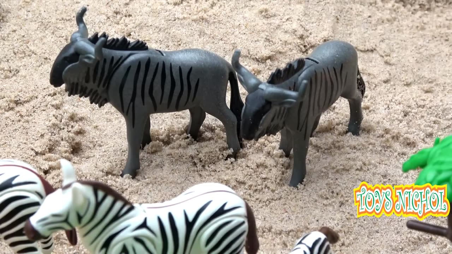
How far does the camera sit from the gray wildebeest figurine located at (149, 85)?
I'd estimate 31.6 cm.

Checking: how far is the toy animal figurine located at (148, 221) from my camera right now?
Maybe 24.0 cm.

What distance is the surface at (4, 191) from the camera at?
That's 24.9 cm.

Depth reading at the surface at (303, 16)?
Somewhere near 45.9 cm.

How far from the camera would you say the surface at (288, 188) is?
33.6 cm.

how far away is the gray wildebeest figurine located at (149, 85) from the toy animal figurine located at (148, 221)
The distance is about 9.6 cm.

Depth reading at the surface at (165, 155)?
Looks like 35.8 cm.

